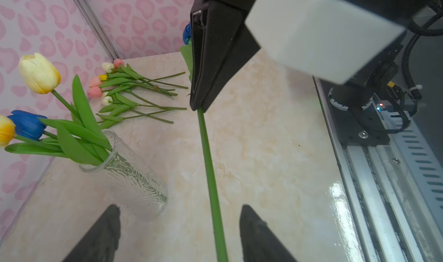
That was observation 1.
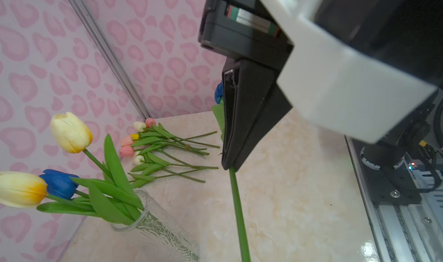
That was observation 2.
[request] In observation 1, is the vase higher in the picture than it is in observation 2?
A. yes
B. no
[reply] A
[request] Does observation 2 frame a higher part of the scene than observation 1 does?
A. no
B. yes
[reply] B
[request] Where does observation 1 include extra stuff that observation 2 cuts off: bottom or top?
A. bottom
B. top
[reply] A
